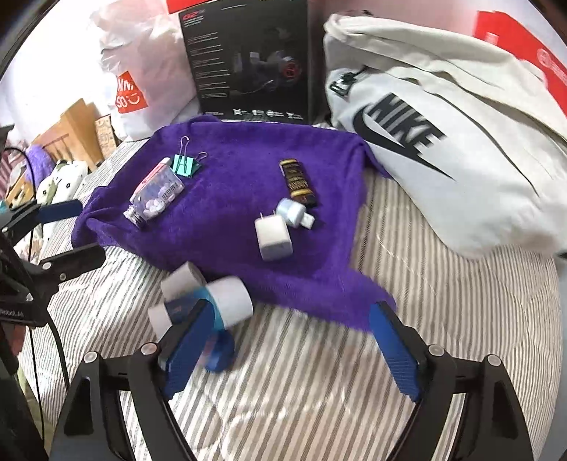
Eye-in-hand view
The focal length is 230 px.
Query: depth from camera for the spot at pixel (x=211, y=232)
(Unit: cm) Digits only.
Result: 22.8
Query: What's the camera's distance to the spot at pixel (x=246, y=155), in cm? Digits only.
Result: 29.7
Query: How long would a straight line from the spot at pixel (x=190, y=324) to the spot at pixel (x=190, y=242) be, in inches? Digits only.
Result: 6.0
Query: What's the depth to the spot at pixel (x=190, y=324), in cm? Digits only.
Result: 8.5
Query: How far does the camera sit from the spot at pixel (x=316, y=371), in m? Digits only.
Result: 0.149
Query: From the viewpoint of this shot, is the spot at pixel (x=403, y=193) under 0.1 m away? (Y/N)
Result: N.
